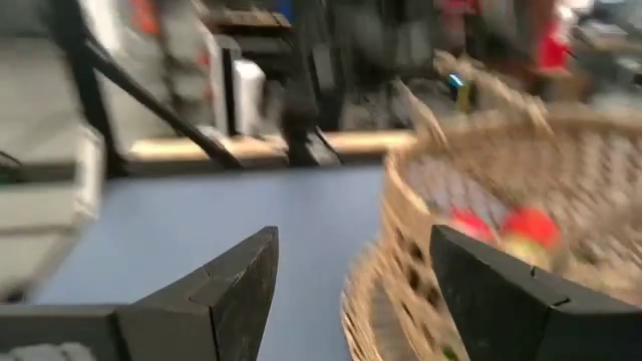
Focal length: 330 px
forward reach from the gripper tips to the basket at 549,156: 269 mm.
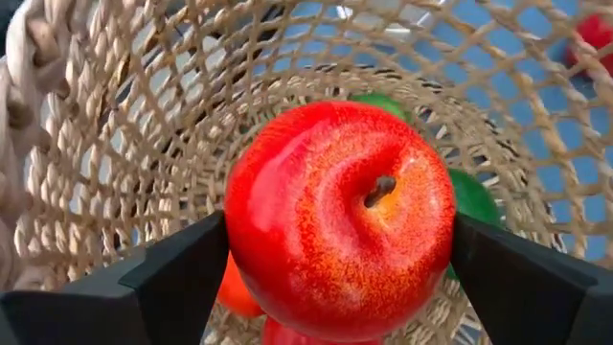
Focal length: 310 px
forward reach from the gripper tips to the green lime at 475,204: 90 mm.
